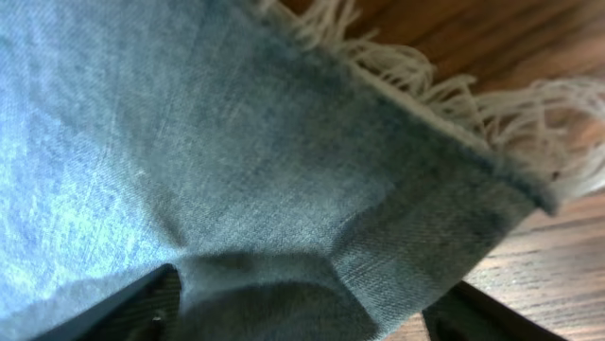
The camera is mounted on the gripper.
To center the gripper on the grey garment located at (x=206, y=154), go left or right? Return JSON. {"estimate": "left"}
